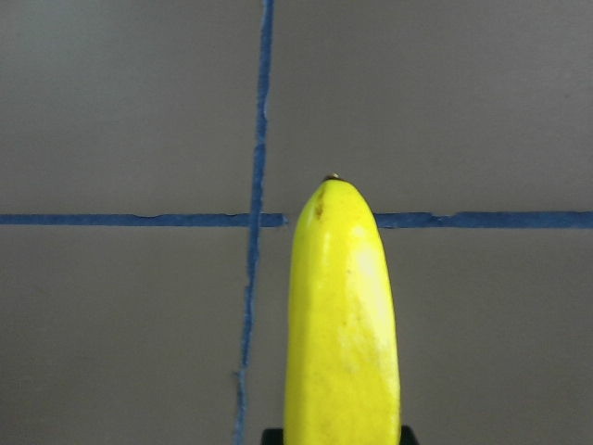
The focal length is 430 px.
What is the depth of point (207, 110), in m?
0.35
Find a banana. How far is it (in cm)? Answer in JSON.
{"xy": [343, 371], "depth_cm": 11.5}
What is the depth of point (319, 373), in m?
0.12
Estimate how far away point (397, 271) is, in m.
0.27
